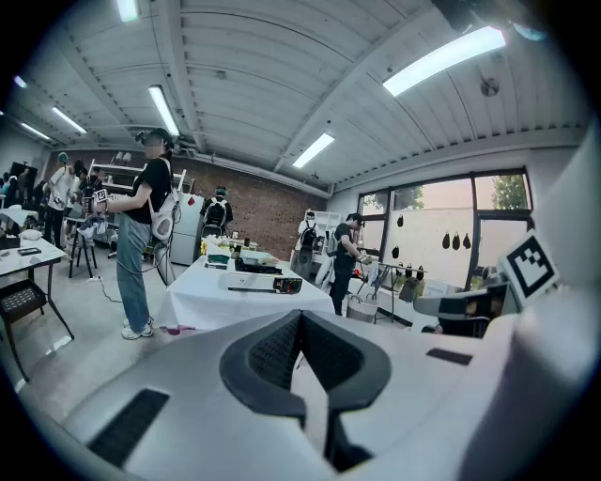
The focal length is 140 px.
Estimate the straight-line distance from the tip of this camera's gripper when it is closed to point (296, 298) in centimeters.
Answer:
54.7

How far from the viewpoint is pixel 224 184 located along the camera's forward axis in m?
3.390

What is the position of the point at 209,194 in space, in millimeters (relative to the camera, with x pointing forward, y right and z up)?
(3259, -2347, 1192)

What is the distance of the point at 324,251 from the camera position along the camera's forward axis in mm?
3749

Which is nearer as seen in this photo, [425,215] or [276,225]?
[425,215]

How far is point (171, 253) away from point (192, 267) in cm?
286.8

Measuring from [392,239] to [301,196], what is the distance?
280.9 centimetres

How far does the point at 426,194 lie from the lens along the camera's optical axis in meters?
2.191

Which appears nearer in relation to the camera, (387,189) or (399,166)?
(399,166)

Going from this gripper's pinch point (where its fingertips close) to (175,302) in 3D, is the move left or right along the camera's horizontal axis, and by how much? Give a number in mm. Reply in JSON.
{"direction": "left", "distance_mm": 440}

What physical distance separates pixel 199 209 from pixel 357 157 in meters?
3.593

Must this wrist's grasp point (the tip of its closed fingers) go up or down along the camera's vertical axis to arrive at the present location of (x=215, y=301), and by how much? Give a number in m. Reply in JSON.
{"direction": "down", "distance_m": 0.167}

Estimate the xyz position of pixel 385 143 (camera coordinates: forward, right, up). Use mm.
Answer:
(2009, 1518, 1730)

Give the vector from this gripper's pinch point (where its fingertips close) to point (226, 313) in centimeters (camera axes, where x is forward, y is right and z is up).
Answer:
(35.3, -28.1, -21.9)

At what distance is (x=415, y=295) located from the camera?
191.4 centimetres

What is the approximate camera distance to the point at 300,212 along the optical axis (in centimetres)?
428.5

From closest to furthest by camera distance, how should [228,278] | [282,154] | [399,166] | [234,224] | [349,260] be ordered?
[228,278] < [349,260] < [399,166] < [282,154] < [234,224]

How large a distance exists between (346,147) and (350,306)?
2.817 m

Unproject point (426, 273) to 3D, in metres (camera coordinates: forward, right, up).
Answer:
(2.044, 2.304, -0.606)

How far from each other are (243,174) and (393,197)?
152.28 inches

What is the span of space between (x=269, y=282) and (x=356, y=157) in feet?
10.364

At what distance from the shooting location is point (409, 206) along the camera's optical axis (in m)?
2.501

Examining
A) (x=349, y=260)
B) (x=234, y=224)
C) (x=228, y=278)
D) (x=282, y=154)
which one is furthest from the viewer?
(x=234, y=224)

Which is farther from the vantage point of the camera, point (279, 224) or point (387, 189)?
point (279, 224)

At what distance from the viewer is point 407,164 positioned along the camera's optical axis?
220.7cm

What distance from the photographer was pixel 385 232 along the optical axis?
2894 millimetres

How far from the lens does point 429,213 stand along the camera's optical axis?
2.127 m
